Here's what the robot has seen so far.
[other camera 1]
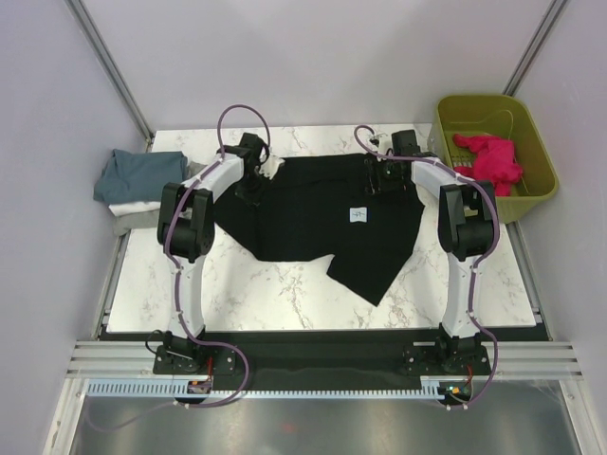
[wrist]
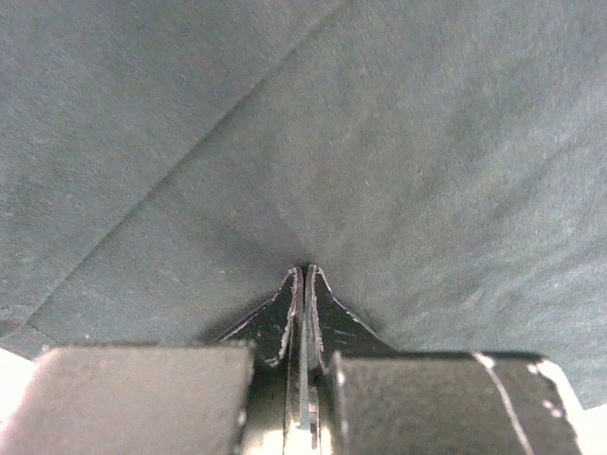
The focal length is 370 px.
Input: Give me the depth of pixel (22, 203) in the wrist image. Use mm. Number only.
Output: 134
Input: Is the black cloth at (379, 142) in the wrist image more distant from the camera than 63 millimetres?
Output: yep
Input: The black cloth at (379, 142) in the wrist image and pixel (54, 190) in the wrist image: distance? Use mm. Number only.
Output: 115
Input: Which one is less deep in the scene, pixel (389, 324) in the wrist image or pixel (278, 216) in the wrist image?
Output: pixel (278, 216) in the wrist image
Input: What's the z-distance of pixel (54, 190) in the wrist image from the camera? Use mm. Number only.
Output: 131
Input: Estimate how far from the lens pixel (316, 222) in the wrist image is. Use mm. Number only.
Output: 138
